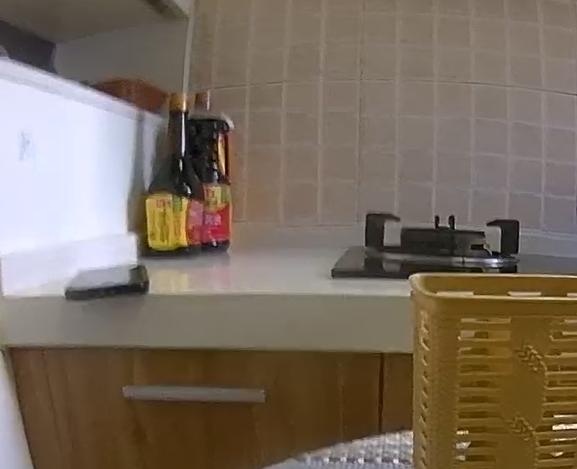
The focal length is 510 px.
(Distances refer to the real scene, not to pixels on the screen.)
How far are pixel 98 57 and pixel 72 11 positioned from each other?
159 mm

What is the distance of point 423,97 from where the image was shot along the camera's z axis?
0.983 metres

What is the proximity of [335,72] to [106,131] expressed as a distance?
48.1cm

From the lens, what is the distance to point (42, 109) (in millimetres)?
569

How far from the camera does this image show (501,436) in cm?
22.5

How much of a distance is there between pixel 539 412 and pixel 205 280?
0.380 meters

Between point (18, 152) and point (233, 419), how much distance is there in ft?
1.263

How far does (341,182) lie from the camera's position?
1.015m

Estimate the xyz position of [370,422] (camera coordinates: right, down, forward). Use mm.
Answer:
(71, 167, 429)

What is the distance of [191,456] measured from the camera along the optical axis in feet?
1.529

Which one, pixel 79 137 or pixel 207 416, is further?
pixel 79 137

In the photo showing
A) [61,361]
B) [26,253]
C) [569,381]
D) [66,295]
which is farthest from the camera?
[26,253]

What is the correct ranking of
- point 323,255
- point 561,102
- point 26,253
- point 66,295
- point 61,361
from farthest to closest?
point 561,102 > point 323,255 > point 26,253 > point 61,361 > point 66,295

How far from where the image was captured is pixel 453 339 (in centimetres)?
22.5

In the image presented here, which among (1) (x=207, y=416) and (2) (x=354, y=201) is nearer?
(1) (x=207, y=416)

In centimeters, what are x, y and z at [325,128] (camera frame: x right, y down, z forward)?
(6.7, -21.4, 101.7)

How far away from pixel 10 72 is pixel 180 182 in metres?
0.359

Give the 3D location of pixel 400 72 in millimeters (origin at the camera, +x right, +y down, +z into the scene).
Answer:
(211, -335, 989)

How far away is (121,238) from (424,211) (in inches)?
22.47

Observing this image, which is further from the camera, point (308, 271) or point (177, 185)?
point (177, 185)

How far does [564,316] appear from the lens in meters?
0.214

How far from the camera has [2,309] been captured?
0.480 meters

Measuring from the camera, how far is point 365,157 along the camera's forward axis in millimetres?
1006
